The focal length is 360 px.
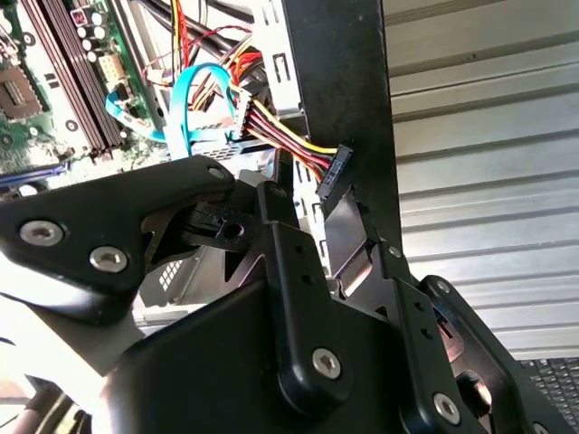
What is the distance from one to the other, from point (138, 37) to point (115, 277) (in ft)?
0.967

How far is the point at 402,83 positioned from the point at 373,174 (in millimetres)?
181

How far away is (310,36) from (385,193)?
0.074 m

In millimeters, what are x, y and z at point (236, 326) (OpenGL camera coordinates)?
(-10, -22, -71)

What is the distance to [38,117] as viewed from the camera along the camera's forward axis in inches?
13.05

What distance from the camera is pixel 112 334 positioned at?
0.218ft

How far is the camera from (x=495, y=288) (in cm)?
40.3

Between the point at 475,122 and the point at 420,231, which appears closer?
the point at 475,122

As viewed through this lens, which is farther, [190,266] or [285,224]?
[190,266]

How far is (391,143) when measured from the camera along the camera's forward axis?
0.153m

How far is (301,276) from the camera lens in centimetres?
8.3

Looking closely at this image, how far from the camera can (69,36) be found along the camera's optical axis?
28.6cm

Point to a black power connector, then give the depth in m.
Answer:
[333, 174], 0.148 m

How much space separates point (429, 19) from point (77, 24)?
278 millimetres

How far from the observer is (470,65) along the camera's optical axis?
292mm

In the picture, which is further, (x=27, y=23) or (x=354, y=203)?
(x=27, y=23)

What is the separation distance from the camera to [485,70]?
0.293 meters

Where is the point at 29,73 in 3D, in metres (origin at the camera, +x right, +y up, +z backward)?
(-0.228, 0.124, -0.311)
